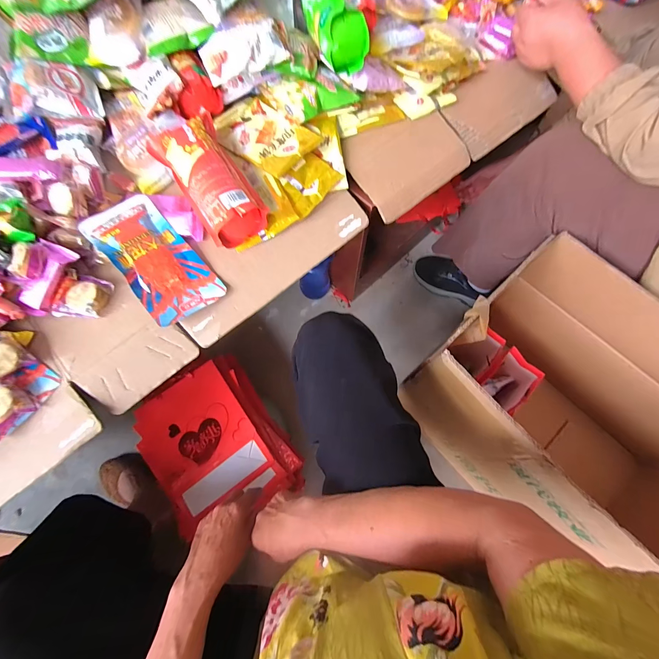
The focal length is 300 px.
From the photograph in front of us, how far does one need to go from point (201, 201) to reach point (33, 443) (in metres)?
0.368

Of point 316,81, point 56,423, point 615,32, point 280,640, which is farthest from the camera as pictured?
point 615,32

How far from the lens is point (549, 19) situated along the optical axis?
48.2 centimetres

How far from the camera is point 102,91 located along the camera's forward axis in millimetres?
492

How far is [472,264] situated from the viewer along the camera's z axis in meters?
0.791

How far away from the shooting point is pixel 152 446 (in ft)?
2.072

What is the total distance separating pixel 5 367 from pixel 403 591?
19.87 inches

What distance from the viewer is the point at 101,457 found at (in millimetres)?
855

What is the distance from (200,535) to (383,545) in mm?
250

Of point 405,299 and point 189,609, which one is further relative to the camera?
point 405,299

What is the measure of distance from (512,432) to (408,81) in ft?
2.008

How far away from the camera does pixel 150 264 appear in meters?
0.423

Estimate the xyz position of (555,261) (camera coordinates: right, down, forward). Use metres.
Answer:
(0.448, -0.135, 0.589)

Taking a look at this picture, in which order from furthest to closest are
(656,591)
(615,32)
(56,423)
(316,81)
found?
(615,32), (316,81), (56,423), (656,591)

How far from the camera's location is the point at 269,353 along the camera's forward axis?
0.962 metres

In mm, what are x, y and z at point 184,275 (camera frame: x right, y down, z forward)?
(-205, -77, 435)

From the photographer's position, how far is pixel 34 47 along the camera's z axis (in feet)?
1.513

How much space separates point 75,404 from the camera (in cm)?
39.1

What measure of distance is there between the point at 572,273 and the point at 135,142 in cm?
79.8

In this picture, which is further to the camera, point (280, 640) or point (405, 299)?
point (405, 299)

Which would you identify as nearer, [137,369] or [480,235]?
[137,369]

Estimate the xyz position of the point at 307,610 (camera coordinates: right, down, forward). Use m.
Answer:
(-0.023, 0.302, 0.328)

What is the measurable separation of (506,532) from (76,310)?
53.9 centimetres
